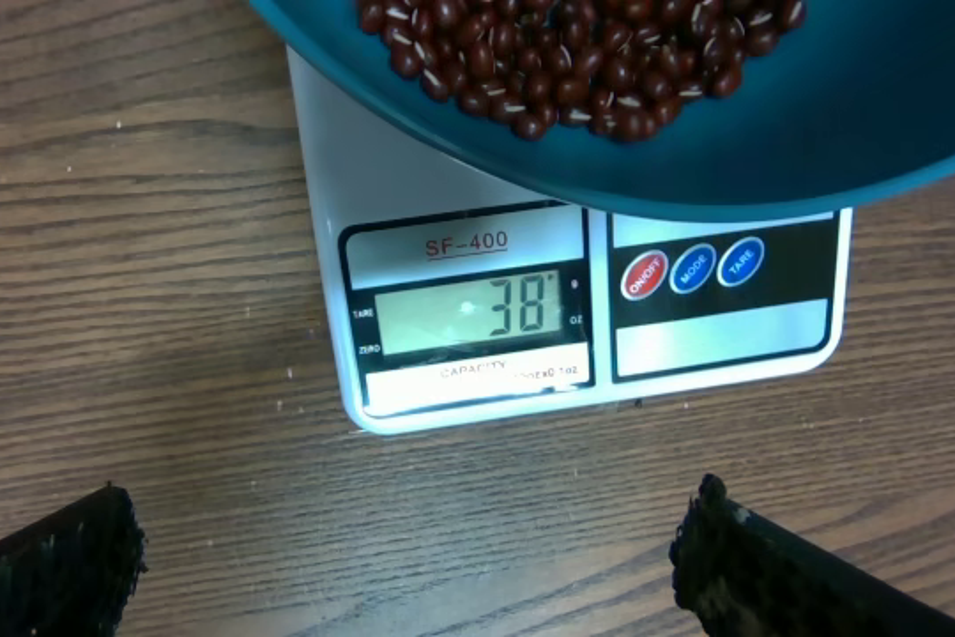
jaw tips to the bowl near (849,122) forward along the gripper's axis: 4 cm.
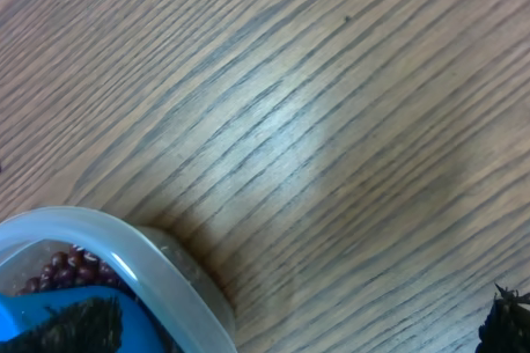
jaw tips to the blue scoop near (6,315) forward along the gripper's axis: 2 cm.
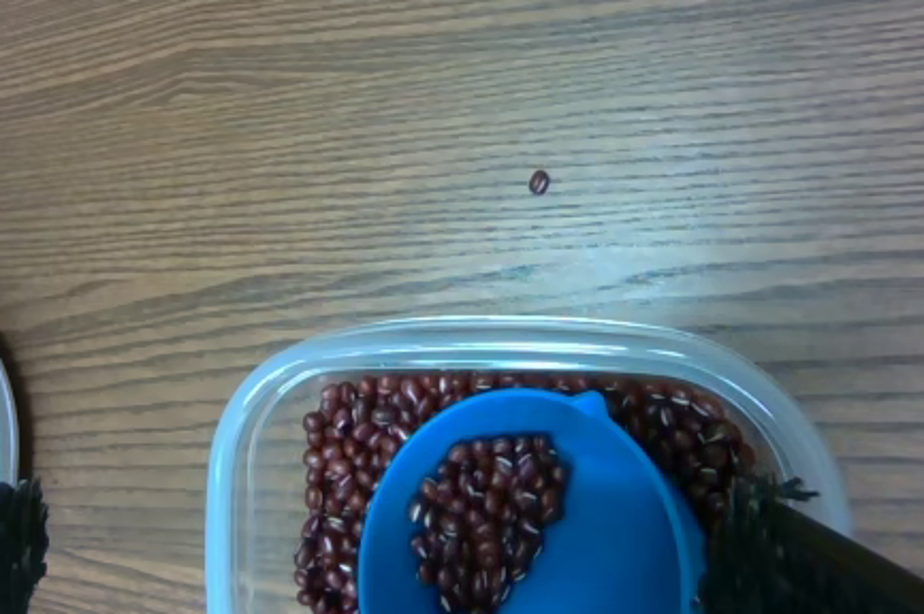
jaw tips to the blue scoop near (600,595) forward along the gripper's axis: 7 cm.
